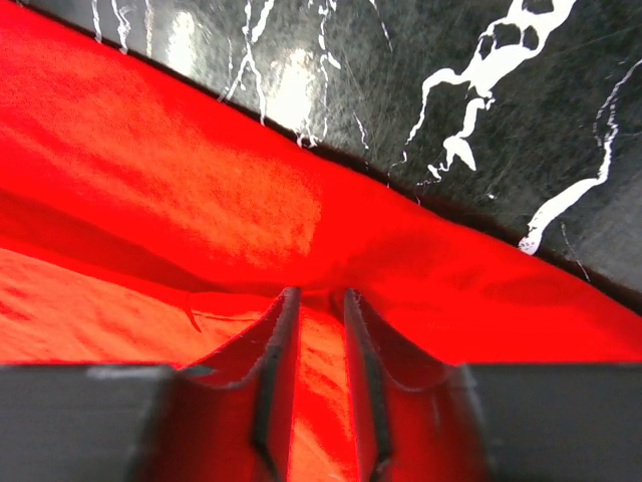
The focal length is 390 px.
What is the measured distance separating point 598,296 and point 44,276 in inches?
11.30

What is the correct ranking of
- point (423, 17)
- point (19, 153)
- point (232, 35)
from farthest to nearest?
point (19, 153), point (232, 35), point (423, 17)

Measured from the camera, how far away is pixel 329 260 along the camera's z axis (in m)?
0.157

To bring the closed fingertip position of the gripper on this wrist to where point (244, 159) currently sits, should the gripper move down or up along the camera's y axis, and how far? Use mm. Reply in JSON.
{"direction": "up", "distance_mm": 53}

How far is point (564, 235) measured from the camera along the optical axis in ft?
0.430

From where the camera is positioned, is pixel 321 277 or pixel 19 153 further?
pixel 19 153

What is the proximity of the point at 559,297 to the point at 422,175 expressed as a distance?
0.062 metres

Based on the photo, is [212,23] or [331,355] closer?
[212,23]

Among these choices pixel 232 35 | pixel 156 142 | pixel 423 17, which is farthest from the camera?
pixel 156 142

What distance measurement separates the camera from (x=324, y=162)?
148 mm

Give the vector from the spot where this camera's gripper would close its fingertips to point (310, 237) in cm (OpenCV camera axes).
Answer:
(-0.4, -2.2, 0.7)

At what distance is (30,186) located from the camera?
0.675 ft

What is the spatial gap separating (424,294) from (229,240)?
86 millimetres

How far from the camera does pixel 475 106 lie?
0.404 ft

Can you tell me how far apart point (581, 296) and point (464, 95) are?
78 millimetres

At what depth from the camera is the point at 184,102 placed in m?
0.153

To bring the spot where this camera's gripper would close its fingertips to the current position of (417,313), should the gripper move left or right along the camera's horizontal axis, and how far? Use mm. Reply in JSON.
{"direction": "right", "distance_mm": 38}

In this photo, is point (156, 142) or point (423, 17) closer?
point (423, 17)

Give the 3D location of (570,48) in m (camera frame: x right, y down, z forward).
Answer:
(0.069, -0.055, 0.109)

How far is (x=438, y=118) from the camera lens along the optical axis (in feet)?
0.421

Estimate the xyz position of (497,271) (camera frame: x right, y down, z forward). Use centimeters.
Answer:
(5.9, 0.9, 13.5)

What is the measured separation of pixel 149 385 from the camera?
3.3 cm

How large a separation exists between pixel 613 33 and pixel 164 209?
0.173 metres

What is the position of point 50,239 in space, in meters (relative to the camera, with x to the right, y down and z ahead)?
(-0.152, -0.003, 0.215)

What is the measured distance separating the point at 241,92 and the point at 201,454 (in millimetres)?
132

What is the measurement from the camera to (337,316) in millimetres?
165

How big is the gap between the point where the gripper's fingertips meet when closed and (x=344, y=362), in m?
0.044
